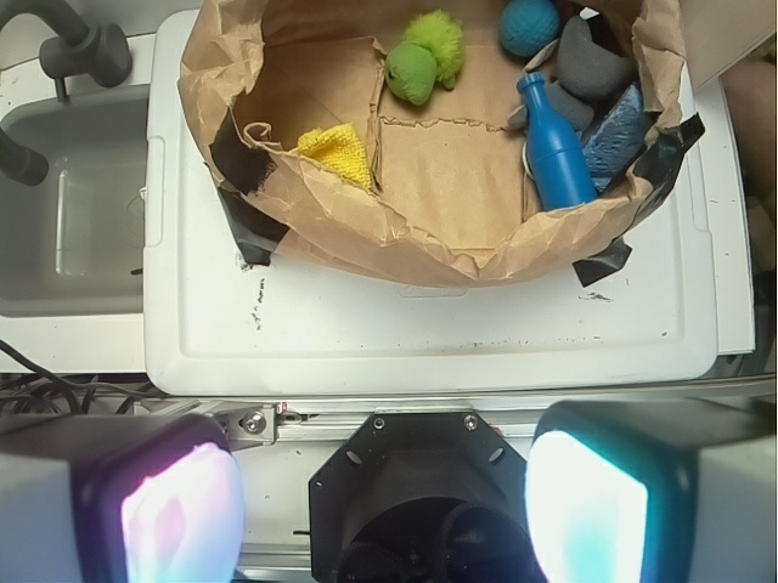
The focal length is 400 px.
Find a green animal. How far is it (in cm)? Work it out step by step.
Position in the image: (424, 61)
Edges: (403, 40), (455, 78)
Size in pixels = √((455 - 403)² + (78 - 40)²) = 64 px
Actual size ≈ 4.3 cm
Depth = focal length · actual size / size in pixels = 400 · 4.3 / 64 = 26.9 cm
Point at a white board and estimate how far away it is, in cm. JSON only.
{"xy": [427, 329], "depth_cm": 27.3}
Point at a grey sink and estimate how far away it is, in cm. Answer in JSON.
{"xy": [60, 218], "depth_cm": 33.0}
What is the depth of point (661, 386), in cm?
27.0
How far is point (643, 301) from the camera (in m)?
0.272
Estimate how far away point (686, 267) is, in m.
0.272
